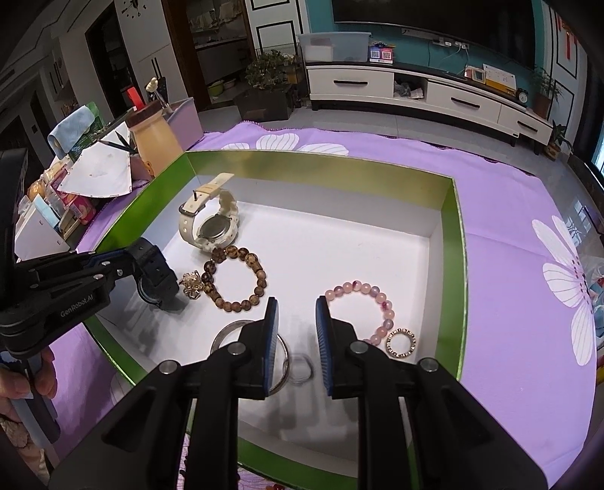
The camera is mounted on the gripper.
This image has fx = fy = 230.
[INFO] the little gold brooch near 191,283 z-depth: 0.19 meters
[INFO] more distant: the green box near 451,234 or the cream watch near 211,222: The cream watch
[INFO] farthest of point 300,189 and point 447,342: Point 300,189
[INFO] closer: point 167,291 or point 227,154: Point 167,291
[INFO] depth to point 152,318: 0.18 meters
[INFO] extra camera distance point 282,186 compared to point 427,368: 0.16 meters
